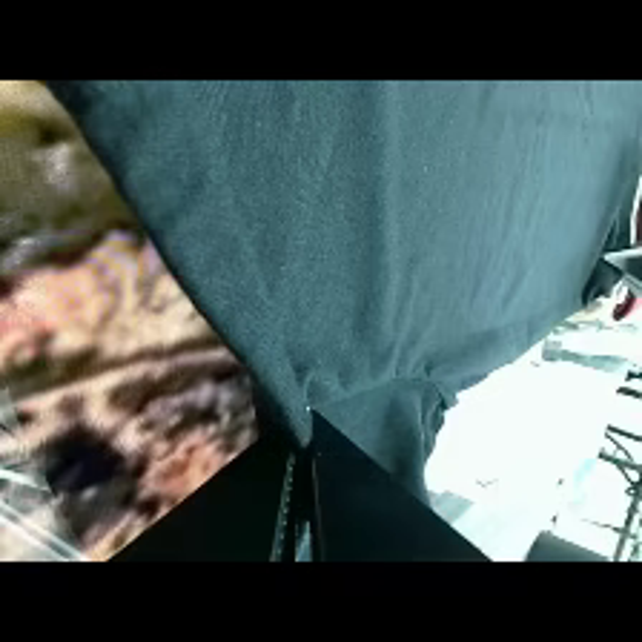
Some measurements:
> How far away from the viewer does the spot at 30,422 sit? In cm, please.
Approximately 16.3 centimeters.
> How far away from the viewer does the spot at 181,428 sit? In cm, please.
Approximately 20.8 centimeters.
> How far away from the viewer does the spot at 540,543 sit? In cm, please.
Approximately 68.9 centimeters.
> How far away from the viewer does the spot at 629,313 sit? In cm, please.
Approximately 79.6 centimeters.
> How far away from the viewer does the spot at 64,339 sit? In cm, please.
Approximately 16.4 centimeters.
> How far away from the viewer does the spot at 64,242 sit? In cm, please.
Approximately 15.7 centimeters.
